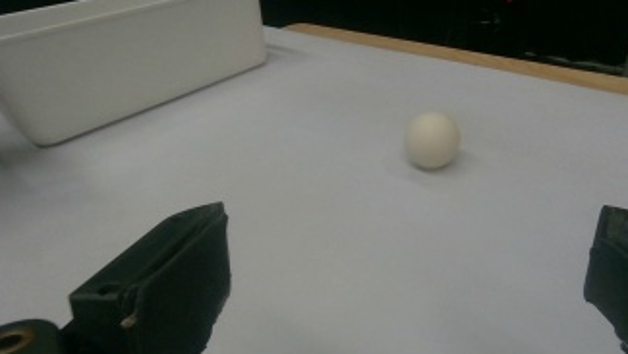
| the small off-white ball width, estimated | 36 millimeters |
